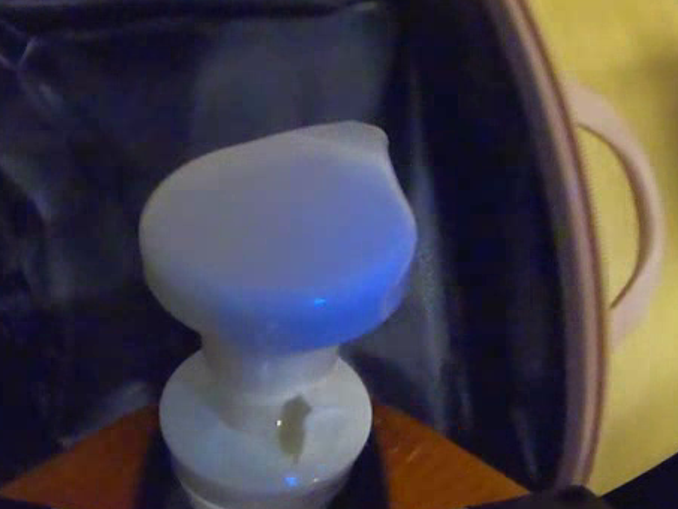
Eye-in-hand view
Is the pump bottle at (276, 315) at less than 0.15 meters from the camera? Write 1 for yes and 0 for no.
1
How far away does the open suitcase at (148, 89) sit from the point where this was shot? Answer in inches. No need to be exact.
7 inches
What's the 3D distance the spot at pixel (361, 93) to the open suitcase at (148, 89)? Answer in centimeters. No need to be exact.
9 centimeters
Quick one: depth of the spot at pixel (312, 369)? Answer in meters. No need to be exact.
0.09 meters
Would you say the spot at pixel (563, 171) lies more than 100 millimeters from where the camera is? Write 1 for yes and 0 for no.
1
